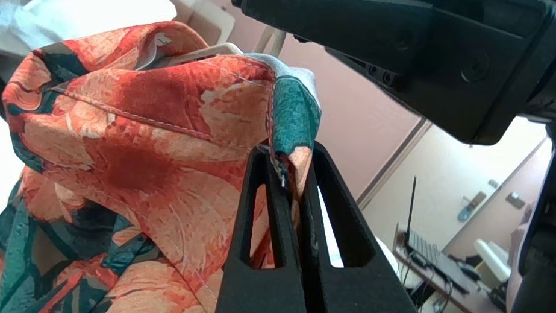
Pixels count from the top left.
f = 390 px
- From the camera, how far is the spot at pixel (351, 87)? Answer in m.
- It's about 2.71 m away.
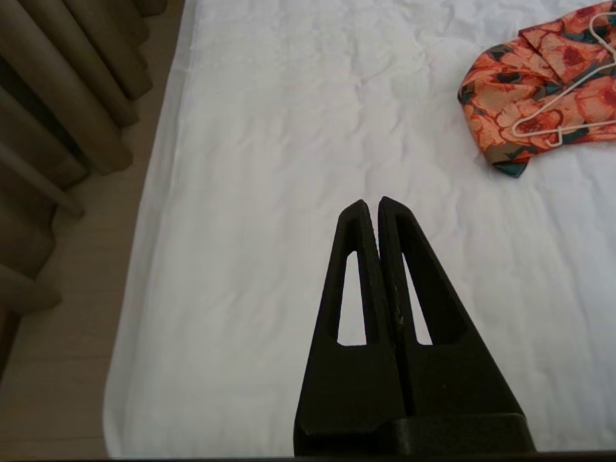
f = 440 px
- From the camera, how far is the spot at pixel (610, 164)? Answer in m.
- It's about 0.59 m away.
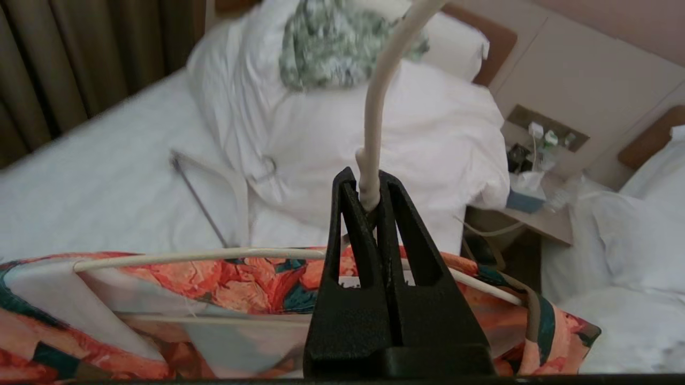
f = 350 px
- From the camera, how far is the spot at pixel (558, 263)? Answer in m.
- It's about 1.42 m away.
